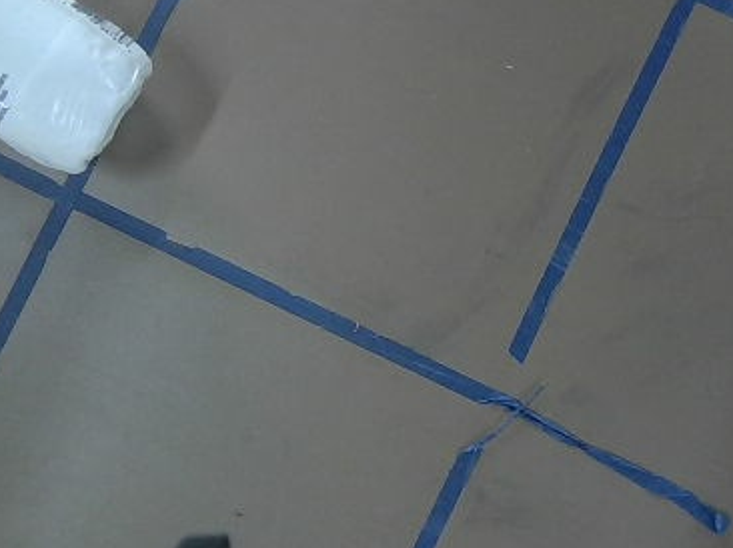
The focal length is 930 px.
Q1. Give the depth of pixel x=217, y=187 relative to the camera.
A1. 49.0 cm.

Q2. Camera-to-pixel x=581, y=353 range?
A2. 48.0 cm.

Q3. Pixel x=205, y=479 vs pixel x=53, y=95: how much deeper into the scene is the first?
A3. 7.6 cm.

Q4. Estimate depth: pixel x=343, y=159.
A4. 48.5 cm.

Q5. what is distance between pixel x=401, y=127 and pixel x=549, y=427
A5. 17.4 cm.

